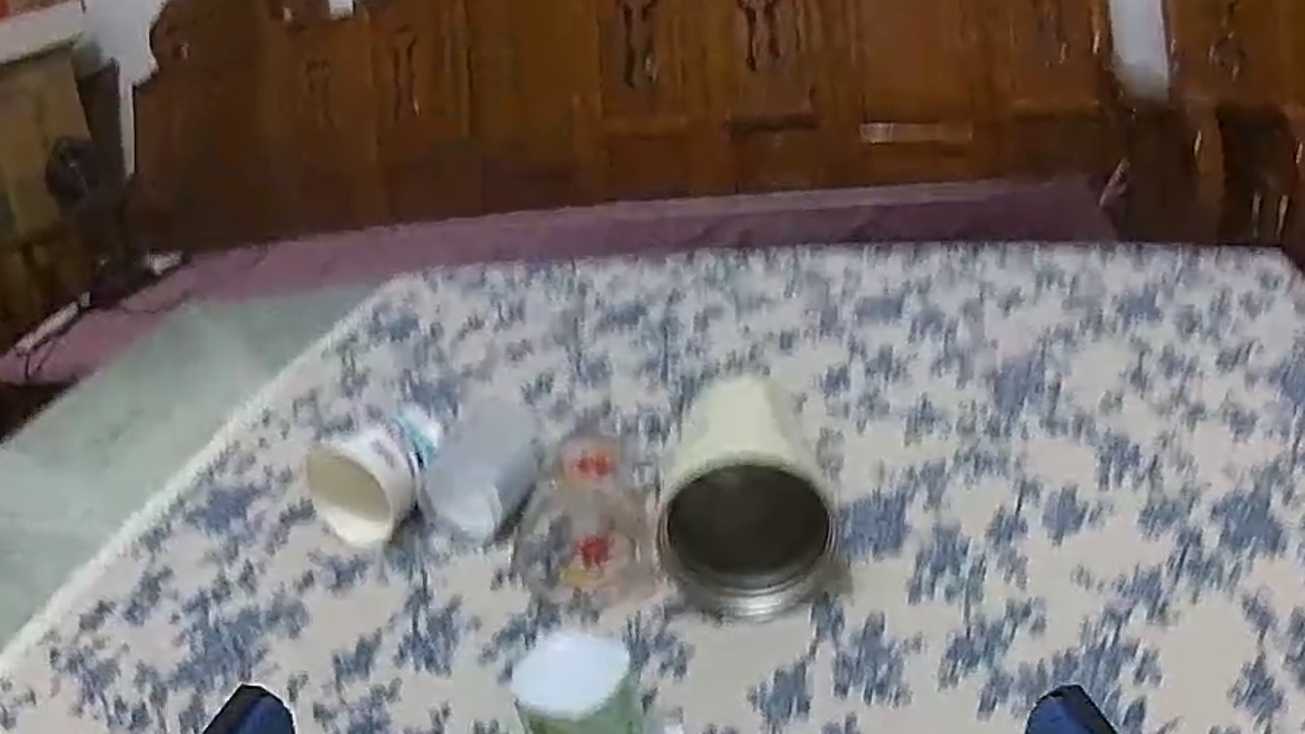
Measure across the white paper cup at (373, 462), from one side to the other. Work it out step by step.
True size: about 6.6 cm
Edges: (358, 428), (400, 522)
Size in the image = sqrt((400 - 358)^2 + (522 - 428)^2) = 103 px
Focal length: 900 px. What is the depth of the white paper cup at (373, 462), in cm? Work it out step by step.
Depth = focal length * true size / size in the image = 900 * 6.6 / 103 = 57.7 cm
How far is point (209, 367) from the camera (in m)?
0.916
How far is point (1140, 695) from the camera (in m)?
0.363
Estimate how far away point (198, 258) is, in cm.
186.7
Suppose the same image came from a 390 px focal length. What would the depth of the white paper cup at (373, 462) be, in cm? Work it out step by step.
Depth = focal length * true size / size in the image = 390 * 6.6 / 103 = 25.0 cm
